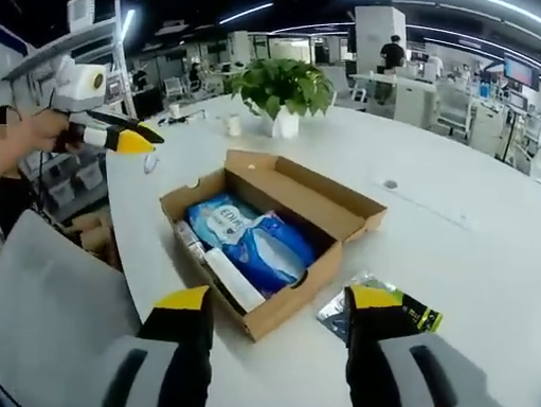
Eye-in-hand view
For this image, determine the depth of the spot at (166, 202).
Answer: 39.4 centimetres
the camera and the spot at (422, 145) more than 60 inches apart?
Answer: no
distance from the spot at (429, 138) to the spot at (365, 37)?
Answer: 511.4 centimetres
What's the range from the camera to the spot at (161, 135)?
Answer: 103.9 centimetres
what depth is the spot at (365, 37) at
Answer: 389.8 centimetres
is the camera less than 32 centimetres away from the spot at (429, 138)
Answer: no
